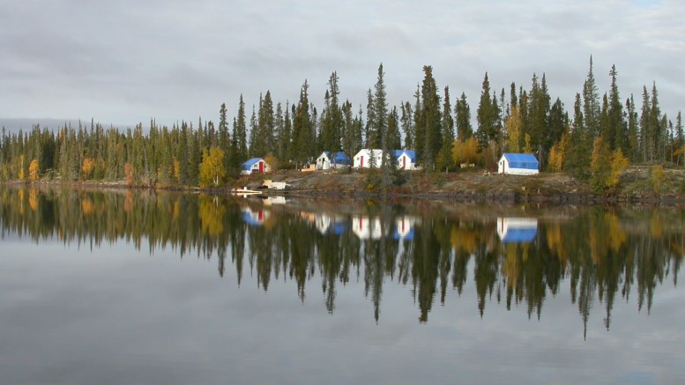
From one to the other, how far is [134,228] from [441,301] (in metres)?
25.6

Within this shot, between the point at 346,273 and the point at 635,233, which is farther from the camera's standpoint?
the point at 635,233

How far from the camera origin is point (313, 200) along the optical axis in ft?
243

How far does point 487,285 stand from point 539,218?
29.6 m

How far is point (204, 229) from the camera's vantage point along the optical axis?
3853 cm

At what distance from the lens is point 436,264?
24.9 metres

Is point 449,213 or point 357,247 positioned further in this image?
point 449,213

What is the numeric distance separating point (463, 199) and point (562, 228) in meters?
38.4

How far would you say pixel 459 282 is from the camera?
2142cm

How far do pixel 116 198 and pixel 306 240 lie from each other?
51322 mm

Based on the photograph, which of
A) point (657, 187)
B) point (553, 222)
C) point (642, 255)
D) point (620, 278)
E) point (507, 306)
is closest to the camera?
point (507, 306)

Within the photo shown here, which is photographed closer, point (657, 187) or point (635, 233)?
point (635, 233)

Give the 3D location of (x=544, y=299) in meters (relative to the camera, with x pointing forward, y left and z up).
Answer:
(18.91, -6.16, -3.28)

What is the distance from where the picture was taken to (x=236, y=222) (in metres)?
43.6

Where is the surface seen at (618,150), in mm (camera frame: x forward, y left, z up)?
(79375, -35357, 5422)

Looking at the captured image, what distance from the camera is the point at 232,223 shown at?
1689 inches

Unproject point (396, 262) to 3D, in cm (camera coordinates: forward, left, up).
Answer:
(2552, -222, -290)

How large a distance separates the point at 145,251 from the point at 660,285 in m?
21.5

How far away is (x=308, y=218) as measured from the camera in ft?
152

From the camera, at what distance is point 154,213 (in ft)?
166

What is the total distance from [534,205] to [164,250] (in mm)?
47364

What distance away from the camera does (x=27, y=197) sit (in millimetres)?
76062

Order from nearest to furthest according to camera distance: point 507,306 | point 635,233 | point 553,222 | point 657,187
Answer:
point 507,306
point 635,233
point 553,222
point 657,187
